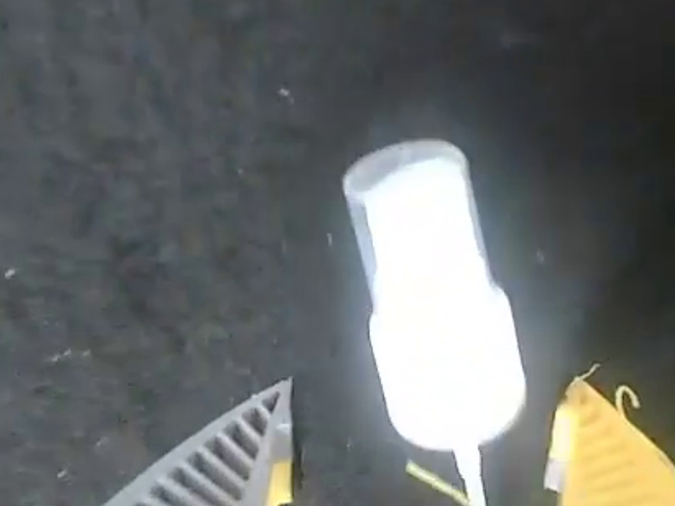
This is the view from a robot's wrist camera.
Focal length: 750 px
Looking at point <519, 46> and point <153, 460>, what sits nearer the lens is point <519, 46>.
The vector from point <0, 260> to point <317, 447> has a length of 67 mm.
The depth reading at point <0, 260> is 121 mm.
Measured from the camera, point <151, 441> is 143 mm away.
